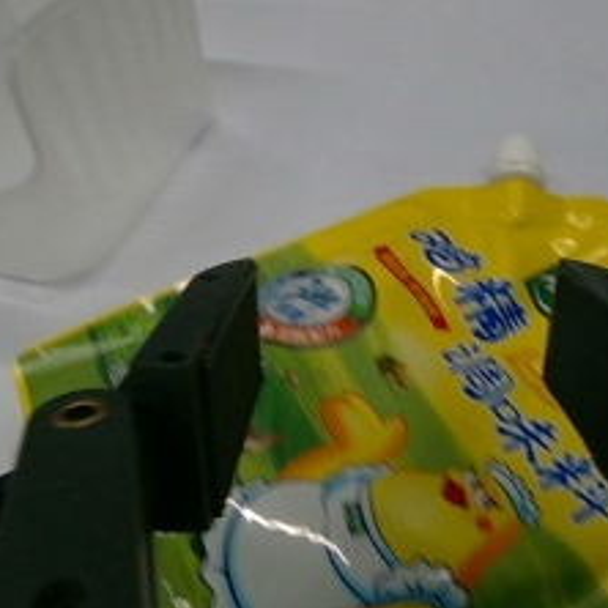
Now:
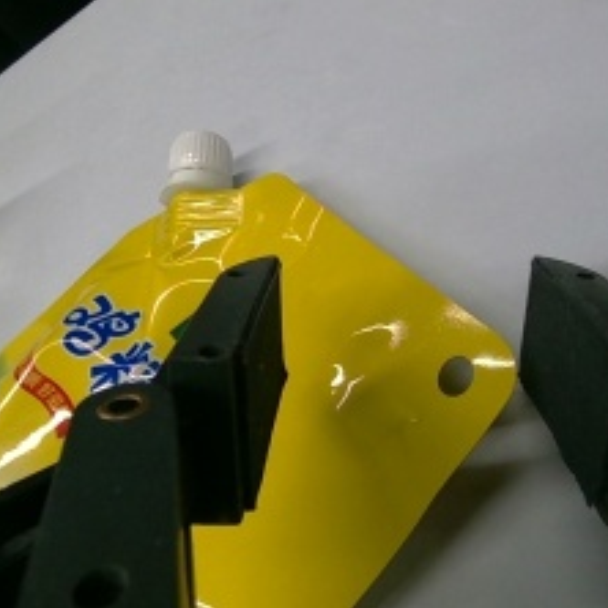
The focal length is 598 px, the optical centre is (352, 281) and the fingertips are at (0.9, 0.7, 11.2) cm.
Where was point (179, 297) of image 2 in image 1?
[522, 258]
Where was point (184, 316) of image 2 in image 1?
[531, 274]
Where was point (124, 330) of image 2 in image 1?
[472, 264]
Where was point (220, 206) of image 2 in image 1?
[548, 202]
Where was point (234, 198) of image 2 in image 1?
[560, 200]
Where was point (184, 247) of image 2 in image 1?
[524, 217]
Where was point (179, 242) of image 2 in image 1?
[517, 218]
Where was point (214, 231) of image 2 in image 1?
[544, 219]
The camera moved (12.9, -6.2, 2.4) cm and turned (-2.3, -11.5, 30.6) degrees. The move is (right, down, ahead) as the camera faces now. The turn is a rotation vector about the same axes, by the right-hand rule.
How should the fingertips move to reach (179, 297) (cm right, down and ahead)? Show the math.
Same point in image 1: (522, 258)
Lens distortion: small
Corrected for the turn = (522, 258) rotated by (2.3, 11.5, -30.6) degrees = (611, 109)
Parallax in x = 611 - 179 = 432 px
Pixels from centre = 611 - 352 = 259 px
Depth = (focal length · move right - pixels from centre · move ahead) / parallax = (598 · 12.9 - 259 · 2.4) / 432 = (7714.2 - 621.6) / 432 = 7092.6 / 432 = 16.4 cm
Right of the camera = (x - centre x) · depth / focal length = (179 - 352) · 16.4 / 598 = -4.7 cm
Down from the camera = (y - centre y) · depth / focal length = (297 - 281) · 16.4 / 598 = 0.4 cm
From the fingertips = (right, down, depth) - fingertips = (-4.7, 0.4, 16.4) - (0.9, 0.7, 11.2) = (-5.6, -0.3, 5.2) cm
Between the fingers? no
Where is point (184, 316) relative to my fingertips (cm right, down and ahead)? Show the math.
Same point in image 1: (531, 274)
Lens distortion: small
Corrected for the turn = (531, 274) rotated by (2.3, 11.5, -30.6) degrees = (629, 118)
Parallax in x = 629 - 184 = 445 px
Pixels from centre = 629 - 352 = 277 px
Depth = (focal length · move right - pixels from centre · move ahead) / parallax = (598 · 12.9 - 277 · 2.4) / 445 = (7714.2 - 664.8) / 445 = 7049.4 / 445 = 15.8 cm
Right of the camera = (x - centre x) · depth / focal length = (184 - 352) · 15.8 / 598 = -4.4 cm
Down from the camera = (y - centre y) · depth / focal length = (316 - 281) · 15.8 / 598 = 0.9 cm
From the fingertips = (right, down, depth) - fingertips = (-4.4, 0.9, 15.8) - (0.9, 0.7, 11.2) = (-5.3, 0.2, 4.6) cm
Between the fingers? no
